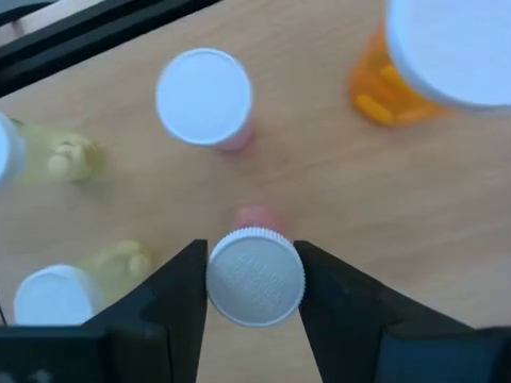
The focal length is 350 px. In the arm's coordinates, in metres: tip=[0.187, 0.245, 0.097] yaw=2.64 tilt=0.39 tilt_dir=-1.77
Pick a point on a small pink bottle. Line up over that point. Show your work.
Small pink bottle: pixel (254, 276)
Going straight down, the gripper lands at: (252, 254)
Gap right in the picture ≈ 0.002 m
Gap up in the picture ≈ -0.004 m
Picture right, in the arm's axes = (cos(yaw), sin(yaw)) = (cos(2.64), sin(2.64)) = (-0.877, 0.481)
Picture up, in the arm's axes = (-sin(yaw), cos(yaw)) = (-0.481, -0.877)
Move = gap right × picture right + gap up × picture up = 0.002 × (-0.877, 0.481) + (-0.004) × (-0.481, -0.877) = (0.000, 0.004) m
New position = tip + move = (0.187, 0.245) + (0.000, 0.004) = (0.187, 0.249) m
Length of the move = √(0.000² + 0.004²) = 0.004 m
Lined up to begin with (within 0.02 m)? 0.004 < 0.02, so yes
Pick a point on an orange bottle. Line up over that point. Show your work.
Orange bottle: pixel (457, 57)
Going straight down, the gripper lands at: (252, 254)
Gap right in the picture ≈ 0.049 m
Gap up in the picture ≈ 0.050 m
Picture right, in the arm's axes = (cos(yaw), sin(yaw)) = (cos(2.64), sin(2.64)) = (-0.877, 0.481)
Picture up, in the arm's axes = (-sin(yaw), cos(yaw)) = (-0.481, -0.877)
Move = gap right × picture right + gap up × picture up = 0.049 × (-0.877, 0.481) + 0.050 × (-0.481, -0.877) = (-0.067, -0.020) m
New position = tip + move = (0.187, 0.245) + (-0.067, -0.020) = (0.120, 0.225) m
Length of the move = √((-0.067)² + (-0.020)²) = 0.070 m
Lined up to begin with (within 0.02 m)? 0.070 ≥ 0.02, so no
